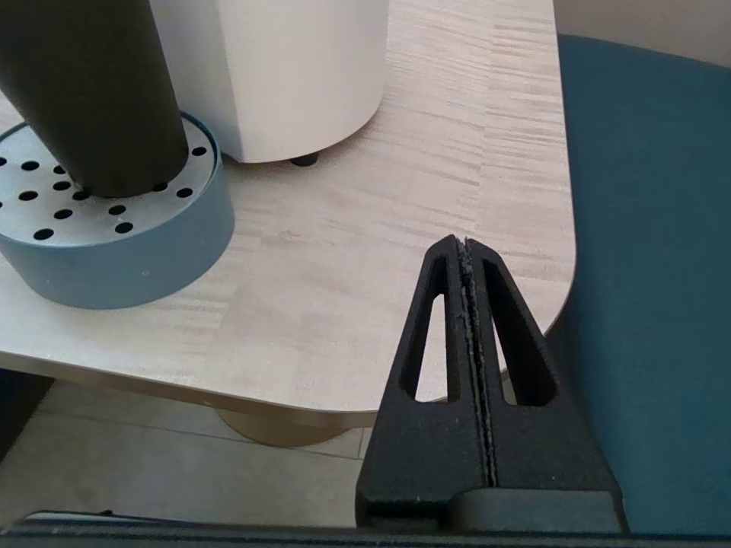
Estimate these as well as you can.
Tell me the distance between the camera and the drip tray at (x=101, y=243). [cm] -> 23.7 centimetres.
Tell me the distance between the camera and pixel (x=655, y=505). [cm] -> 46.6 centimetres.
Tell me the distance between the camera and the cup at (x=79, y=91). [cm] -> 21.2 centimetres.
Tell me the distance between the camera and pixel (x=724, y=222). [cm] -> 71.9 centimetres.
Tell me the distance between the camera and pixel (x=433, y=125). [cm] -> 38.3 centimetres.
